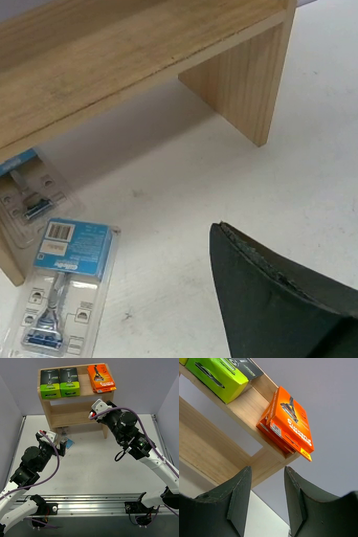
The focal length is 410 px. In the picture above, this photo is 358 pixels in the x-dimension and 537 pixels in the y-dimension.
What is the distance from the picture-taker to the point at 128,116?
2.173 feet

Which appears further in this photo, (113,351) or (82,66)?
(113,351)

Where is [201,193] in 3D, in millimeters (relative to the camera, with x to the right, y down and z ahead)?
(29, 21, 567)

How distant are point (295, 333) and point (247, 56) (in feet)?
1.608

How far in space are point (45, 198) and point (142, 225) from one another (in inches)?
5.68

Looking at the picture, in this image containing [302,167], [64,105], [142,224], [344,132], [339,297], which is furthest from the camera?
[344,132]

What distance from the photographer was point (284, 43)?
0.482m

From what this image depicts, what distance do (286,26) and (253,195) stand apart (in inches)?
8.34

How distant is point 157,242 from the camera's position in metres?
0.523

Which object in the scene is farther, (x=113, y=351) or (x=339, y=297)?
(x=113, y=351)

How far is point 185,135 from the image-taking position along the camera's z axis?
634mm

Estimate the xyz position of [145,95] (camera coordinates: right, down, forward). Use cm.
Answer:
(-5.6, -13.9, 69.1)

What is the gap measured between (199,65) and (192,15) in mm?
191

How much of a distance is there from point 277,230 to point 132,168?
0.701 ft

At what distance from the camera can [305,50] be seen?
751 millimetres

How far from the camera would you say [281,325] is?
91 millimetres

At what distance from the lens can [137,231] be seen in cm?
53.2

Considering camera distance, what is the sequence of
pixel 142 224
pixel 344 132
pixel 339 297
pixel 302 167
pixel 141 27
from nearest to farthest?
pixel 339 297 → pixel 141 27 → pixel 142 224 → pixel 302 167 → pixel 344 132

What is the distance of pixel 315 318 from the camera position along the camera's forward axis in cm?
7.7

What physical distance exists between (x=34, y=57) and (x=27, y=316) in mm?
291

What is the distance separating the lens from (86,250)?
1.609 feet

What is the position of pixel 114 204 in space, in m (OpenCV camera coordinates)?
(-0.088, 0.035, 0.559)

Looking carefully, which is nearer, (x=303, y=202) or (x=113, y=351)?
(x=113, y=351)
